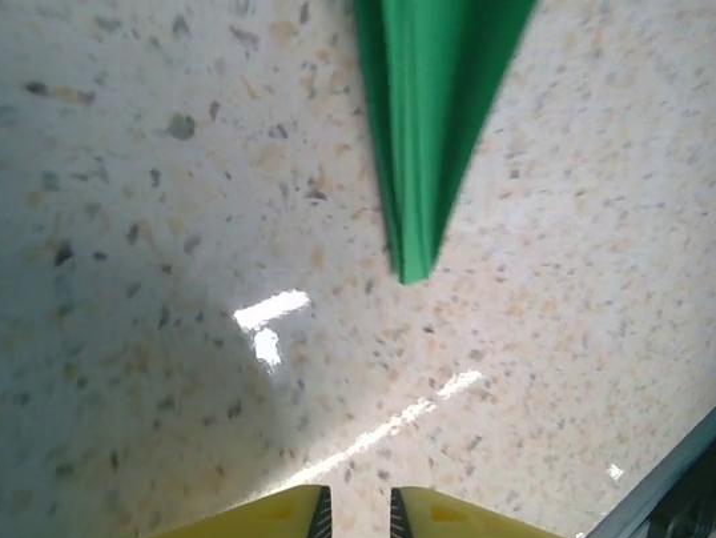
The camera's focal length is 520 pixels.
### What is the separation between the fingertips and the green paper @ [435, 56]? (in inches) Roughly is fine.
3 in

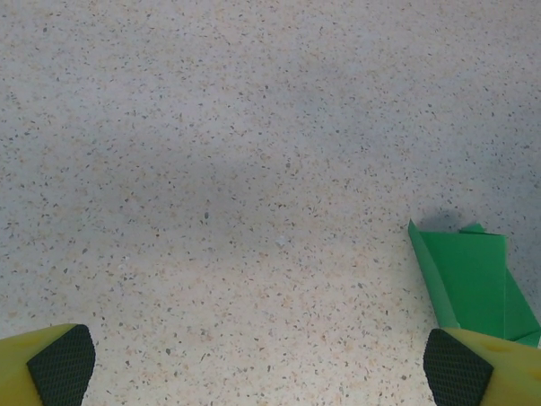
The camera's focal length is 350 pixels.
### What is the separation between the fingertips and the green paper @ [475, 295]? (in inches) Roughly is fine.
9 in

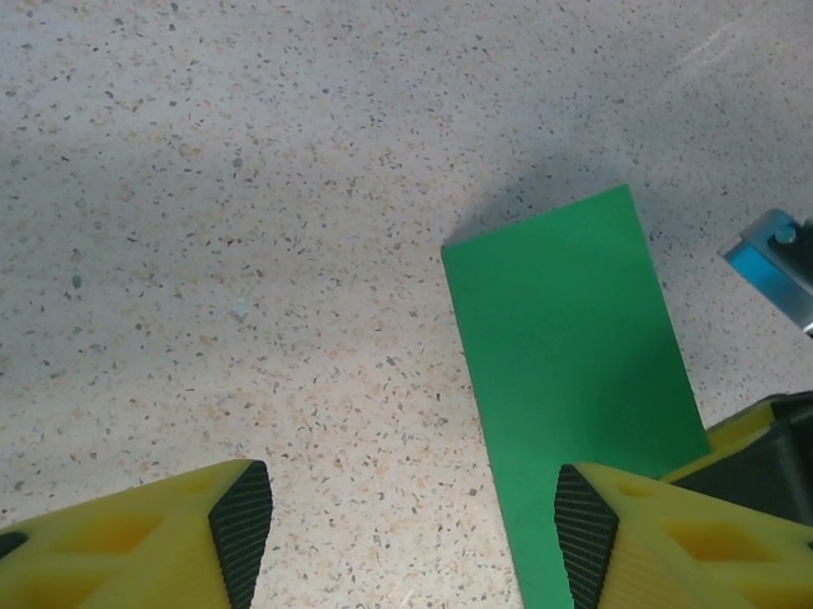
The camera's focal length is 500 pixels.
### What is the separation between the fingertips and the green sheet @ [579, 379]? (in inches) Roughly is fine.
6 in

